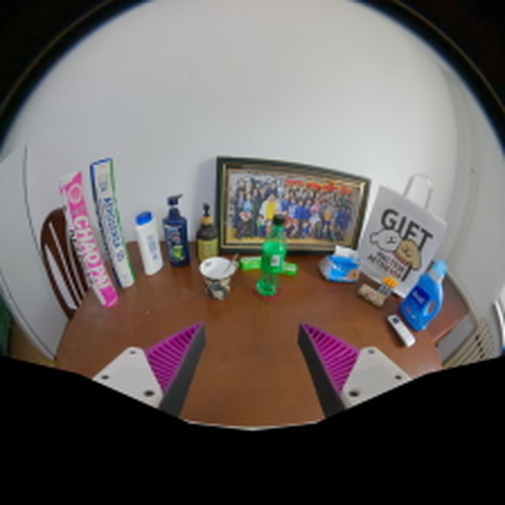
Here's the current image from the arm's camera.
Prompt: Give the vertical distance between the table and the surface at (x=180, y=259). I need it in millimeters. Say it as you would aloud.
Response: thirty-six millimetres

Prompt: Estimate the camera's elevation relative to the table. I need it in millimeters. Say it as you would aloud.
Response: four hundred thirty-three millimetres

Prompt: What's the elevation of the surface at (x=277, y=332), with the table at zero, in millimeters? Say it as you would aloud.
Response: zero millimetres

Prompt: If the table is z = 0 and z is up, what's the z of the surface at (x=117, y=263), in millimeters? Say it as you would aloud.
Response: one hundred one millimetres

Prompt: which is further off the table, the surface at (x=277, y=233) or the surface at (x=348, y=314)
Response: the surface at (x=277, y=233)

